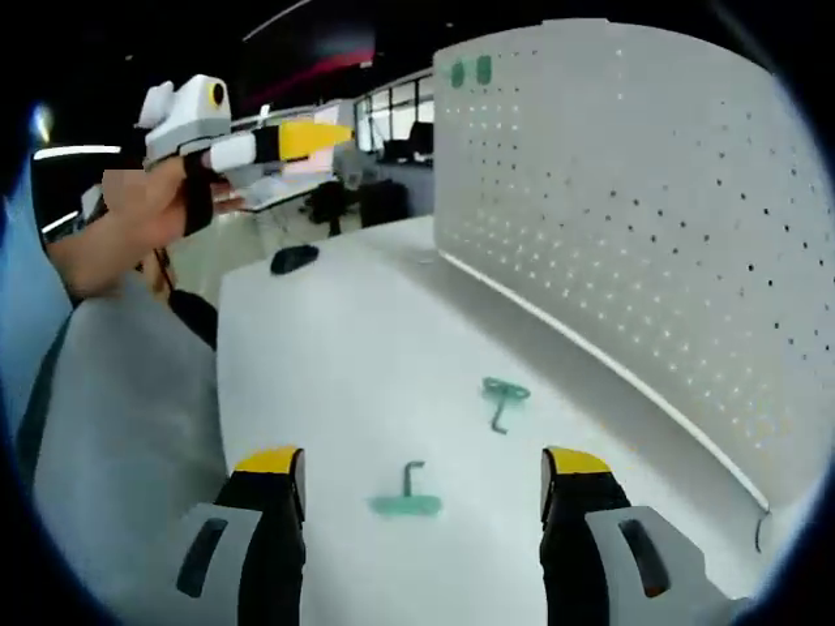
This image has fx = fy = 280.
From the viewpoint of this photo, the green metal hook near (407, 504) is 16.1 cm away.
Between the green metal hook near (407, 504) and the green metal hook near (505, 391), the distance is 12.9 cm.
